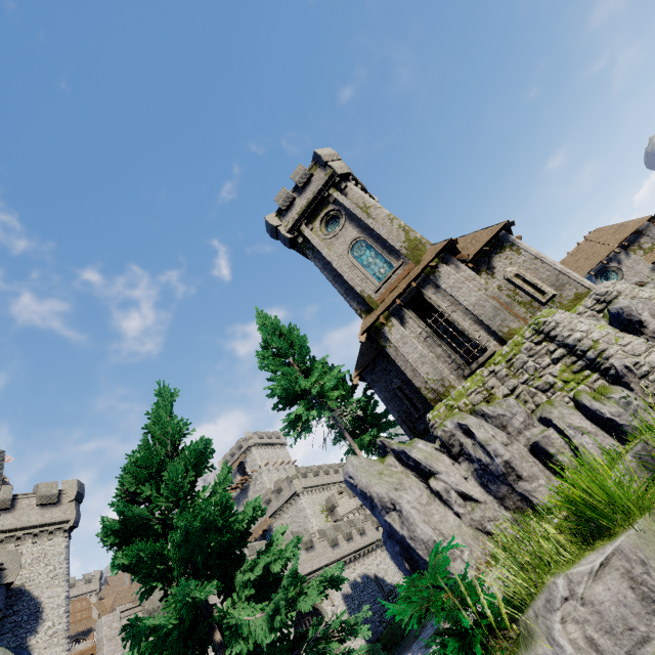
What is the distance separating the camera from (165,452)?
929 centimetres

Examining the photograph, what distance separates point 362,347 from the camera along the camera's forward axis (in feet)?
76.8

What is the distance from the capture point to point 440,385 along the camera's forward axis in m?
15.6

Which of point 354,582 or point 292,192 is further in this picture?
point 354,582

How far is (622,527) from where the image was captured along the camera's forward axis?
328 cm

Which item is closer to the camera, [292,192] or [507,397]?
[507,397]

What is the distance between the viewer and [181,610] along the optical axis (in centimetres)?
573

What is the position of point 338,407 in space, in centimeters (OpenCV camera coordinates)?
(65, 486, 1980)

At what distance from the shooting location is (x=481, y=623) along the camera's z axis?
11.3 ft

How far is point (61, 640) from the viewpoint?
22.8 meters

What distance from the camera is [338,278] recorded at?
71.7 ft

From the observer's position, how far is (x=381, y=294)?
19.2m

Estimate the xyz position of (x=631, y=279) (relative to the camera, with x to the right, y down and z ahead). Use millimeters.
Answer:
(26787, -4187, 28812)

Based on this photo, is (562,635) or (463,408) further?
(463,408)

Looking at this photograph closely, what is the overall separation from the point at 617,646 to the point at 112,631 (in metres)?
28.0

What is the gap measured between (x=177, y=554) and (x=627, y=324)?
15237mm

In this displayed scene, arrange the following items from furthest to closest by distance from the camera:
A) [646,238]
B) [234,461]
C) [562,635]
[234,461], [646,238], [562,635]

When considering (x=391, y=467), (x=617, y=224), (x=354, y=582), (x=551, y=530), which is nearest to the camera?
(x=551, y=530)

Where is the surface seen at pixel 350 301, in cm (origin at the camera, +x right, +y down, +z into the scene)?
(146, -165, 2072)

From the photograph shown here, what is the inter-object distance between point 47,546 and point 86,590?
61.4 meters

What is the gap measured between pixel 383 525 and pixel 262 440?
61.5 meters

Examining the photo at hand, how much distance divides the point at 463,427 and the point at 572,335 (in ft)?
17.6

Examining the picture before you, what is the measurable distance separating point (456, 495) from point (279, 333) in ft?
46.9
